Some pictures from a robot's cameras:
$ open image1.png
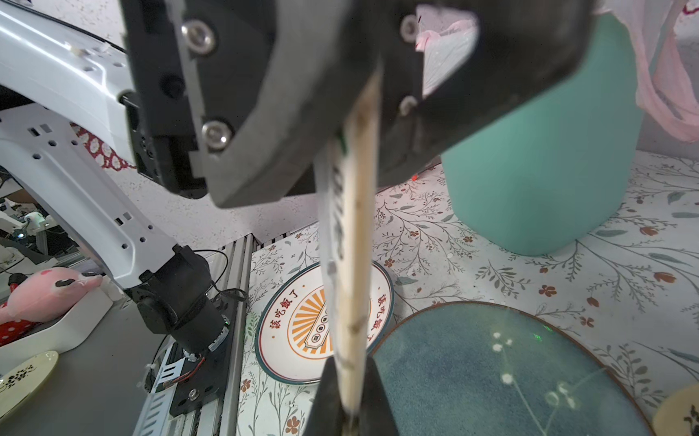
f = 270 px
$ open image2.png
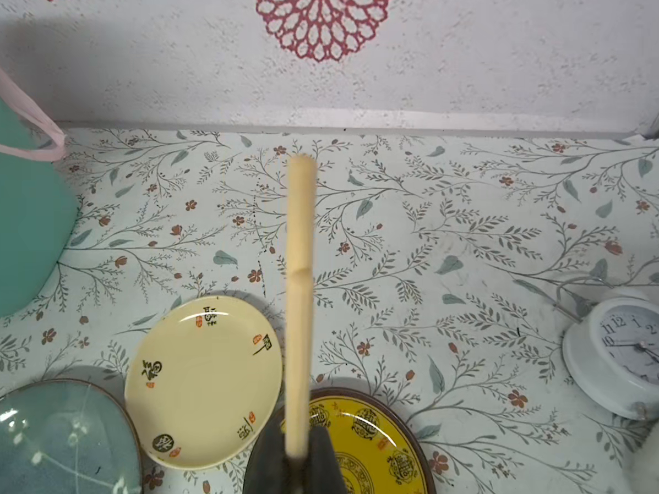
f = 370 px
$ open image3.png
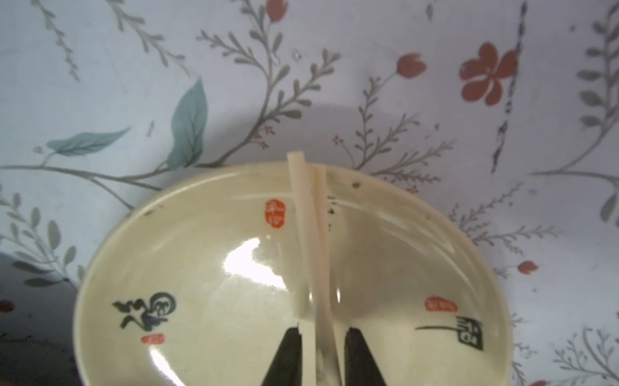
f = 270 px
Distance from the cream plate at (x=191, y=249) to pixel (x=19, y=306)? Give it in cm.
about 8.4cm

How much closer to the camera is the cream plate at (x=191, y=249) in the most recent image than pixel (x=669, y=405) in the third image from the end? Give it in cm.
10.1cm

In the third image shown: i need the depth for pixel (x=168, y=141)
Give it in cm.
about 9.1cm

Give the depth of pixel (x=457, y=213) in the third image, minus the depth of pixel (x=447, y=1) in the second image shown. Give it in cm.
-37.0cm

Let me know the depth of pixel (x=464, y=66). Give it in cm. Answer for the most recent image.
about 7.9cm

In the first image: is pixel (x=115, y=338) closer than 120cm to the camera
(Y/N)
Y

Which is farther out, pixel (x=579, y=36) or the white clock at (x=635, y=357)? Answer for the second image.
pixel (x=579, y=36)

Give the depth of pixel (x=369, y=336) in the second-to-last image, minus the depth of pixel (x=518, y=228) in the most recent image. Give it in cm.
29.1cm

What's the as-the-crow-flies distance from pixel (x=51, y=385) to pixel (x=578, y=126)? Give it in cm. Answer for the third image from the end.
about 85.3cm

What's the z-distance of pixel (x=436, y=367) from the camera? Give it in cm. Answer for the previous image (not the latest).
about 36.8cm

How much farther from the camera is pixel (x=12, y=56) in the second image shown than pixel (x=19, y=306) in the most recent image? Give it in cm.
40.9cm

